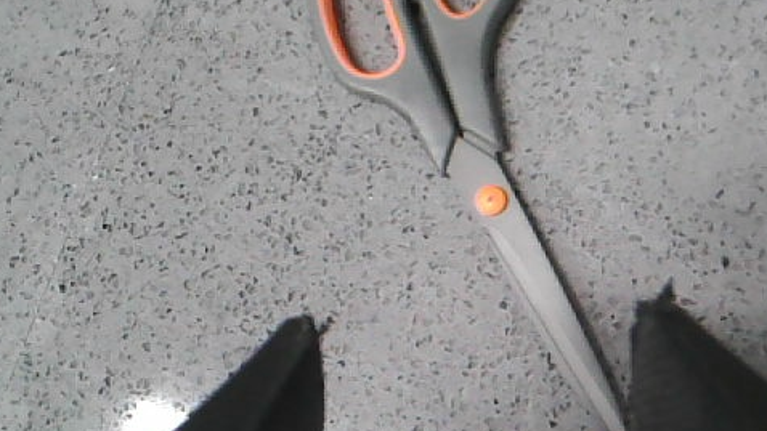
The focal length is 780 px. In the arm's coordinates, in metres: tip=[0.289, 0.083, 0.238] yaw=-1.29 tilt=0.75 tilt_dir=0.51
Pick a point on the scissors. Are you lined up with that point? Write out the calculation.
Scissors: at (438, 79)
Where the gripper would land if lowered straight down: (571, 408)
Offset right in the picture ≈ -0.036 m
Offset up in the picture ≈ 0.106 m
Picture right, in the arm's axes = (cos(yaw), sin(yaw)) = (cos(-1.29), sin(-1.29)) = (0.277, -0.961)
Picture up, in the arm's axes = (-sin(yaw), cos(yaw)) = (0.961, 0.277)
Move = offset right × picture right + offset up × picture up = -0.036 × (0.277, -0.961) + 0.106 × (0.961, 0.277) = (0.092, 0.064) m
Goal = tip + move = (0.289, 0.083) + (0.092, 0.064) = (0.381, 0.147) m
Length of the move = √(0.092² + 0.064²) = 0.112 m
Lined up (within 0.02 m)? 0.112 ≥ 0.02, so no
